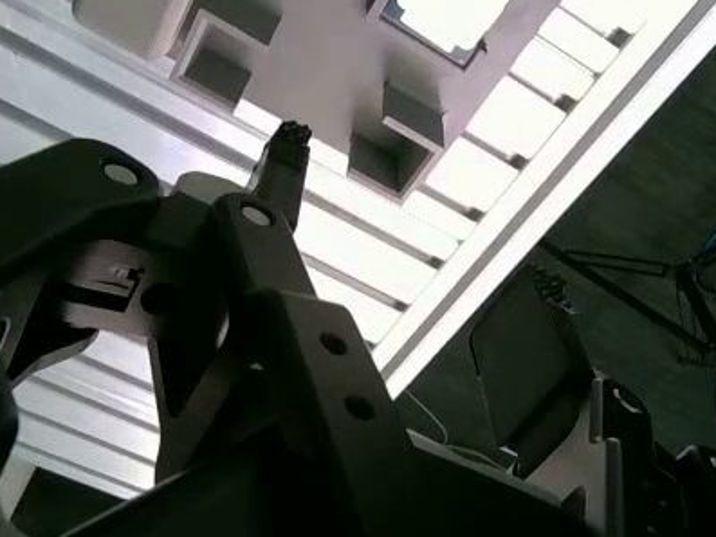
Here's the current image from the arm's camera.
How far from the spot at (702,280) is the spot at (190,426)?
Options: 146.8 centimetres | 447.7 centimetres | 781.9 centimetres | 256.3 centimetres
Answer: 146.8 centimetres
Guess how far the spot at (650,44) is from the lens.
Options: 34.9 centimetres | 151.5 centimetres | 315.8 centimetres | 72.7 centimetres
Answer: 34.9 centimetres
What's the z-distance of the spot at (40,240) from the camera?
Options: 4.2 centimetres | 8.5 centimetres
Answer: 8.5 centimetres
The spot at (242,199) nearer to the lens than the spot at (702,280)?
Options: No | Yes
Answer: Yes
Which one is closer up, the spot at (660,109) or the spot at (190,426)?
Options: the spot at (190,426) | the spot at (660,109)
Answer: the spot at (190,426)
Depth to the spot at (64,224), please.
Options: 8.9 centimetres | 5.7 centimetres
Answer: 8.9 centimetres
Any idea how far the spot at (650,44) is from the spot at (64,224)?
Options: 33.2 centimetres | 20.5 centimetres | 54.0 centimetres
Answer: 33.2 centimetres
